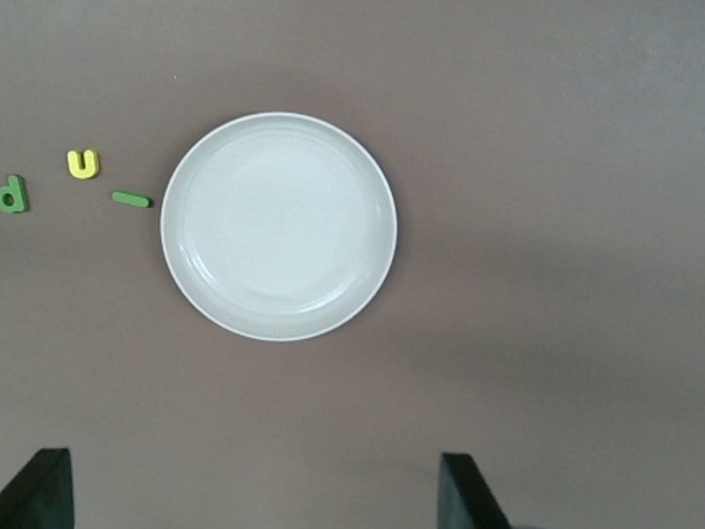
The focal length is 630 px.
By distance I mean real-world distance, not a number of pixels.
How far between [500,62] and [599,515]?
0.439 meters

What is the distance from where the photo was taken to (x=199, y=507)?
2.036 ft

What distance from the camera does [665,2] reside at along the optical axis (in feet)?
1.661

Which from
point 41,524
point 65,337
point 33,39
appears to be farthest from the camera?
point 65,337

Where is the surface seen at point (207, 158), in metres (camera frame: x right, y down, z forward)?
(-0.123, -0.089, 0.517)

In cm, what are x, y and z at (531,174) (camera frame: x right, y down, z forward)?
(15.1, -7.7, 54.1)

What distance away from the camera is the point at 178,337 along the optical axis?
1.889ft

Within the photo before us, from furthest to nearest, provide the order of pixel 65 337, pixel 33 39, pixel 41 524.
pixel 65 337 → pixel 33 39 → pixel 41 524

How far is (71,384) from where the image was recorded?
587 mm

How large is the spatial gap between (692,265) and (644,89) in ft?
0.524

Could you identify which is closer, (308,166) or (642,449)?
(308,166)

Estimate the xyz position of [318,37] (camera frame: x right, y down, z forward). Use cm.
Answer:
(-2.8, -18.6, 50.5)

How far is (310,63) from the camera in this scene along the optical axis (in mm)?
510

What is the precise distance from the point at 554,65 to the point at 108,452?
543 millimetres

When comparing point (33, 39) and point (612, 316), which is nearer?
point (33, 39)

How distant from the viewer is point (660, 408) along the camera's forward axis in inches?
23.52

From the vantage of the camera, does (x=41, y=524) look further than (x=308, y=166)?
No

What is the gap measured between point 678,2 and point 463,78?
0.177m

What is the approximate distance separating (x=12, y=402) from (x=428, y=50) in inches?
20.10

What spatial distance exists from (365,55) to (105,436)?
0.435 meters

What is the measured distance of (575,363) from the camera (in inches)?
23.03

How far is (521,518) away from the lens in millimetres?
628

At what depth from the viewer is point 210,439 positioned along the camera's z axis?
0.602 meters
